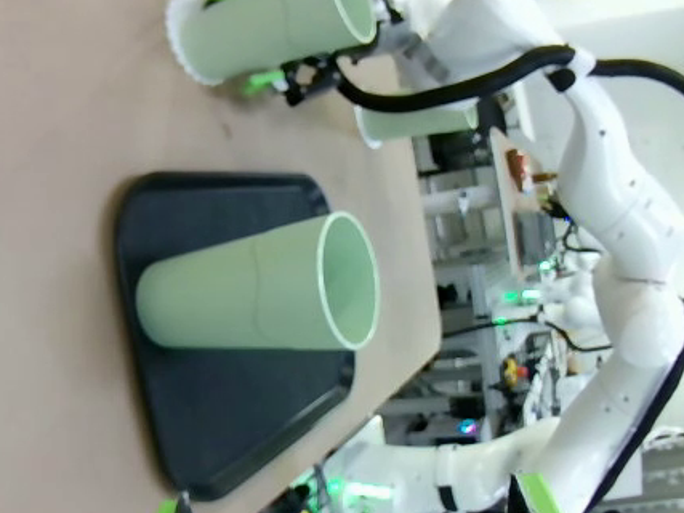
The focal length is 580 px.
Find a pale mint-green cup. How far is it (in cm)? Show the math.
Position in the image: (378, 132)
Endpoints: (360, 127), (478, 124)
Apparent size = sqrt((478 - 360)**2 + (127 - 124)**2) = 118 px
Real size ~ 17.6 cm
Distance from the camera = focal length * real size / apparent size = 580 * 17.6 / 118 = 86.5 cm
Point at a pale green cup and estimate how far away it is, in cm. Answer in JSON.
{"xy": [297, 286], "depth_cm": 33.2}
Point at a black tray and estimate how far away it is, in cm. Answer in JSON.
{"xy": [228, 409], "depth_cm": 49.3}
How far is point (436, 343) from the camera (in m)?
1.010
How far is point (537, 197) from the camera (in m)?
2.300
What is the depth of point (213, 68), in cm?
49.5
